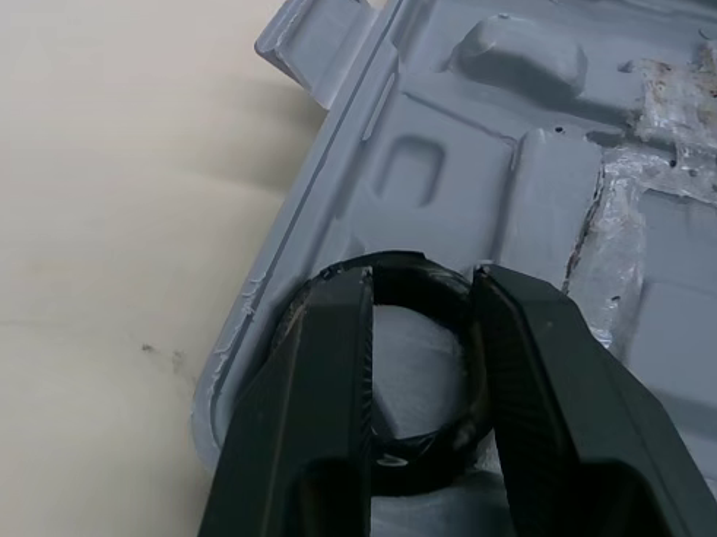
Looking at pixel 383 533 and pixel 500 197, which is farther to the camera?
pixel 500 197

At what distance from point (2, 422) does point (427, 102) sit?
116 mm

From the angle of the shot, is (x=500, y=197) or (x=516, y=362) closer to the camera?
(x=516, y=362)

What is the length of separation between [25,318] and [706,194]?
160mm

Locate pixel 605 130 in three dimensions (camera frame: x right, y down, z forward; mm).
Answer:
(64, -36, 145)

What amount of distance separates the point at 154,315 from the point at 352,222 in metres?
0.05

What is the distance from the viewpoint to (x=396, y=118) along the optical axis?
14.1 cm

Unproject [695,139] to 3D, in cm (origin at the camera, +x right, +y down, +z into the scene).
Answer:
(9.0, -3.4, 14.6)

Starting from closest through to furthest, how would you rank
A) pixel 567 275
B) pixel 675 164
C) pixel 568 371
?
pixel 568 371 → pixel 567 275 → pixel 675 164

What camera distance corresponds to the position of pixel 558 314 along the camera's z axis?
78 mm

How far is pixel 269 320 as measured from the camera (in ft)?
0.34

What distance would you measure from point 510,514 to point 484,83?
0.359 feet

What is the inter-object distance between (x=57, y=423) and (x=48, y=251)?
4.2 cm

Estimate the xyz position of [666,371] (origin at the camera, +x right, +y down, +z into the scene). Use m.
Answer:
(0.060, 0.020, 0.110)

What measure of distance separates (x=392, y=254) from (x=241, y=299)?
3.0 centimetres

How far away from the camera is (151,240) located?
0.14 metres

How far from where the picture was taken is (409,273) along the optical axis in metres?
0.11

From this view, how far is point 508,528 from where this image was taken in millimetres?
84

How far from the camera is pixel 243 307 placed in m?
0.10

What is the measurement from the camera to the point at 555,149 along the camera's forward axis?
129 mm

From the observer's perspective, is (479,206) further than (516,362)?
Yes

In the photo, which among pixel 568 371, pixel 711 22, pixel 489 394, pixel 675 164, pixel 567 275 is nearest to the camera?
pixel 568 371

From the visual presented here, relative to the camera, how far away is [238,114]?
0.520 feet
